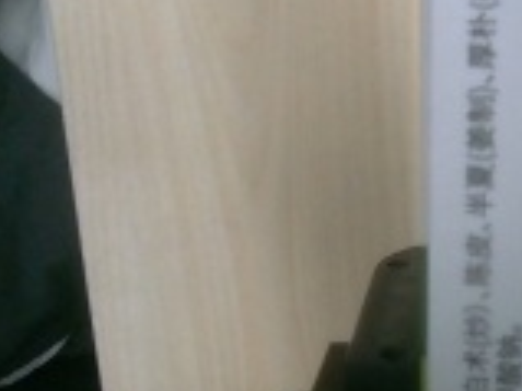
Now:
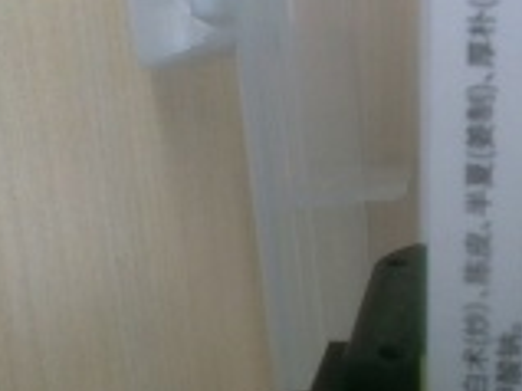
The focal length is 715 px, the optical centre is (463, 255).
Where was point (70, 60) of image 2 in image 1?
hidden
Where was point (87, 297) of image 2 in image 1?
hidden
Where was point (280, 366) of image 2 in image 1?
out of view
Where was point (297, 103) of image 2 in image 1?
out of view
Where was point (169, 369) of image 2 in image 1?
out of view
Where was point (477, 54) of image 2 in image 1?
moved
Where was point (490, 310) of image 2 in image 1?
moved
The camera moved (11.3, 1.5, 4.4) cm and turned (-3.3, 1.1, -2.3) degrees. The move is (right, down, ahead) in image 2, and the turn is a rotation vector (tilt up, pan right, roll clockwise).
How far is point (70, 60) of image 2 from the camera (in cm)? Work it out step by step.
In image 1: hidden, so can't triangulate
Depth ≈ 20.5 cm
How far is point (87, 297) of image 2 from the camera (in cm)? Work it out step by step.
In image 1: hidden, so can't triangulate
Depth ≈ 22.1 cm
